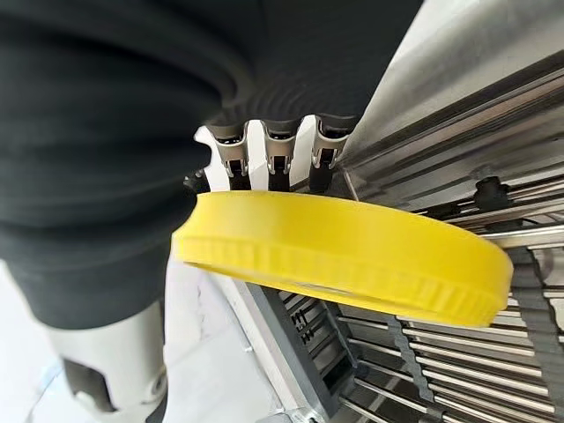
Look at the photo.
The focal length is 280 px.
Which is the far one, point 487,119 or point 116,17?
point 487,119
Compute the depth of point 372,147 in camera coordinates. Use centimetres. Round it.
21
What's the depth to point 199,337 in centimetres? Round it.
42
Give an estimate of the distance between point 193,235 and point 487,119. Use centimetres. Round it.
17
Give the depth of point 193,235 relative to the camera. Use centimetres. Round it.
14
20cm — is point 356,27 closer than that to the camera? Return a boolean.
true
